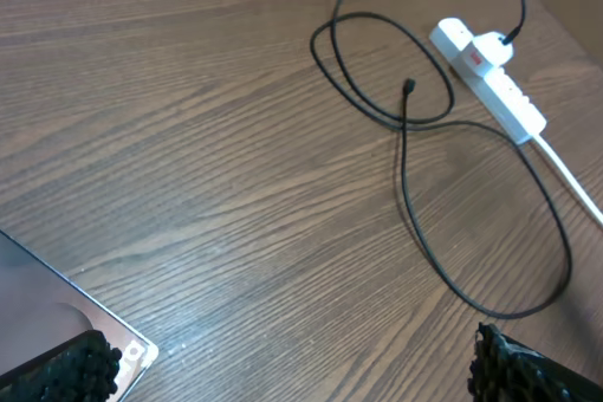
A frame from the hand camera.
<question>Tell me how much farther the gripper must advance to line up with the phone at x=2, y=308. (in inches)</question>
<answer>roughly 4.5 inches</answer>
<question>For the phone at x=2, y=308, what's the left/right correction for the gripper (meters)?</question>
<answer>left: 0.181 meters</answer>
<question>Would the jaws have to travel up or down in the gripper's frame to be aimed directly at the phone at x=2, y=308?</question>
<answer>down</answer>
